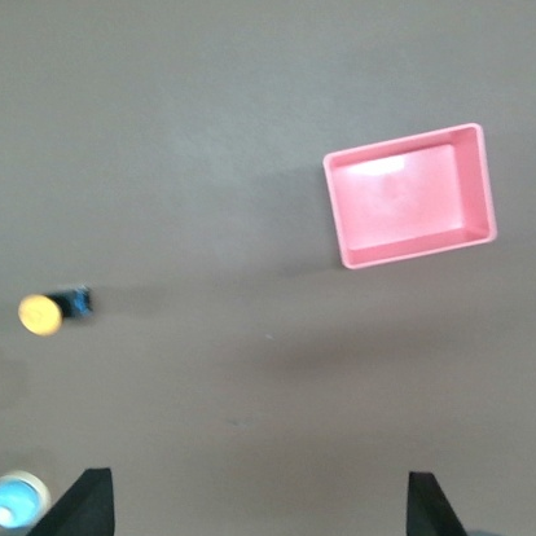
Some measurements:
The yellow button: how wide? I need it in mm. No need to be exact. -> Somewhere near 44 mm.
The yellow button — depth? I need it in mm. No need to be exact. -> Somewhere near 489 mm.
